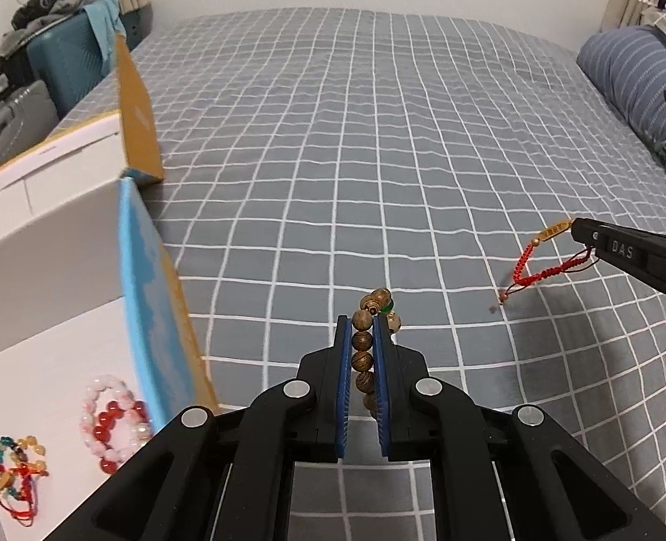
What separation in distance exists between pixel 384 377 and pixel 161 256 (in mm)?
206

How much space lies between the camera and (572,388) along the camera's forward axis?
0.206 m

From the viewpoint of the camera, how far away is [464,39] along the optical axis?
67.2 cm

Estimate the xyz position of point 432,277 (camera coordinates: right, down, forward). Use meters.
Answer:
(0.087, 0.007, 0.279)

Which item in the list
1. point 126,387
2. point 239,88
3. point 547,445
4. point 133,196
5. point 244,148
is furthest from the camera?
point 239,88

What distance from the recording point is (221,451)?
0.216ft

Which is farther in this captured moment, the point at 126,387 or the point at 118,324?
the point at 118,324

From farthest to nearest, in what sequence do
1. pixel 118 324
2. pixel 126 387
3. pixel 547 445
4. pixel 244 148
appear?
pixel 244 148 > pixel 118 324 > pixel 126 387 > pixel 547 445

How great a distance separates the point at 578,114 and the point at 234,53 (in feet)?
2.792

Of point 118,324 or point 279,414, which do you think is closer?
point 279,414

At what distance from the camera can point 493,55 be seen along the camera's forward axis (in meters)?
0.653

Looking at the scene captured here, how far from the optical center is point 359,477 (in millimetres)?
186

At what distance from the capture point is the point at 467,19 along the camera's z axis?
738 mm

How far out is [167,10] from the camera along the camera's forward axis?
2.483ft

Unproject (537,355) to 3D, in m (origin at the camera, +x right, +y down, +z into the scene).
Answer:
(0.167, 0.074, 0.226)

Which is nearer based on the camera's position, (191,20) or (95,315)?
(95,315)

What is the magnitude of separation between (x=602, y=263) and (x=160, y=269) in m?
0.435

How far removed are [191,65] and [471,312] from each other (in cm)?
81.6

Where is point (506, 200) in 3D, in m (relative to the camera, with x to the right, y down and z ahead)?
(0.207, -0.083, 0.348)

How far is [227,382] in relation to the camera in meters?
0.223

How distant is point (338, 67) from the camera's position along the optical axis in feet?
1.950

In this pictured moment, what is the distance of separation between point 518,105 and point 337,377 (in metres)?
0.691

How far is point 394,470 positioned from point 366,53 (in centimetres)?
78.8
